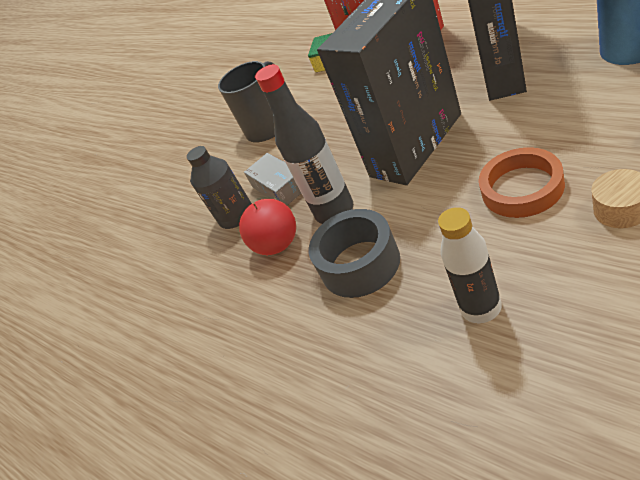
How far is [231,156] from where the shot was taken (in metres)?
1.073

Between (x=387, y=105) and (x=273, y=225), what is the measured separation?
21.1 centimetres

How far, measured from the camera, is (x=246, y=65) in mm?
1057

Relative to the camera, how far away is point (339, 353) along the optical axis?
0.715 meters

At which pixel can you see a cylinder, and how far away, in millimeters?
(617, 198), 678 millimeters

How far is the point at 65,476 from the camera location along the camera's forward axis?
0.738 metres

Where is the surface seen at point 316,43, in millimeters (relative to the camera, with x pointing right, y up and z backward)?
(-6, 362, -1155)

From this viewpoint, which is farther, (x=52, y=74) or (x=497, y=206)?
(x=52, y=74)

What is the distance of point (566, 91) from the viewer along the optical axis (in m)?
0.877

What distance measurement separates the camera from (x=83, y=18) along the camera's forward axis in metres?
1.873

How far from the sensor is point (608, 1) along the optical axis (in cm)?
81.9

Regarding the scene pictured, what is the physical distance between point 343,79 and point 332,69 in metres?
0.018

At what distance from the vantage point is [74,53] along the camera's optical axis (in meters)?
1.697

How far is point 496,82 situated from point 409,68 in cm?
17.1

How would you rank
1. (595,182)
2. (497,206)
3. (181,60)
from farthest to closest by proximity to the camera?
(181,60), (497,206), (595,182)

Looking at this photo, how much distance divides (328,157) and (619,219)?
1.144ft

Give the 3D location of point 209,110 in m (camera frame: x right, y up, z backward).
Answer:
(-0.213, 0.250, -1.211)

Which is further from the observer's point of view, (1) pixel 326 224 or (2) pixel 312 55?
(2) pixel 312 55
